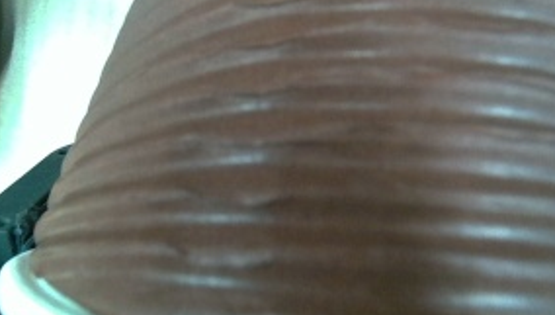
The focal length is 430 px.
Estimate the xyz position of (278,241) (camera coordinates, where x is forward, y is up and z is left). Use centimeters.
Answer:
(3.9, -0.8, 0.0)

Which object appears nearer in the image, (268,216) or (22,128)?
(268,216)

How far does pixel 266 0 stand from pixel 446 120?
2.2 centimetres

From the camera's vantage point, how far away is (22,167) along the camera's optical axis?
0.473 feet

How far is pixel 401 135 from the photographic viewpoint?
0.040 meters

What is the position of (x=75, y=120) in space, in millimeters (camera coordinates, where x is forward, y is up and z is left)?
(148, 13, 72)

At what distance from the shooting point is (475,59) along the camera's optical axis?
0.136 ft

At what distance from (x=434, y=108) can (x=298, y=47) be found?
0.048 ft

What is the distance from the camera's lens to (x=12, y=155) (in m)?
0.144

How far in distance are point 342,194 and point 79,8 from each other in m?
0.147

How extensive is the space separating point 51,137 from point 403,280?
0.469ft

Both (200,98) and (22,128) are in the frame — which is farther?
(22,128)

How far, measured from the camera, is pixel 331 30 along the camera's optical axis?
4.3 cm

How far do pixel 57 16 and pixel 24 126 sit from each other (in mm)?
41

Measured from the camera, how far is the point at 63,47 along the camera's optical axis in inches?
5.83

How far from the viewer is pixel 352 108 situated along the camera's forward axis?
0.041 metres

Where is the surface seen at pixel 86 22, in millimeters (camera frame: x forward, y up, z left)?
(150, 49, 69)

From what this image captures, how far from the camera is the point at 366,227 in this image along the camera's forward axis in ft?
0.125

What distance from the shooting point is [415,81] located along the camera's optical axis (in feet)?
0.134
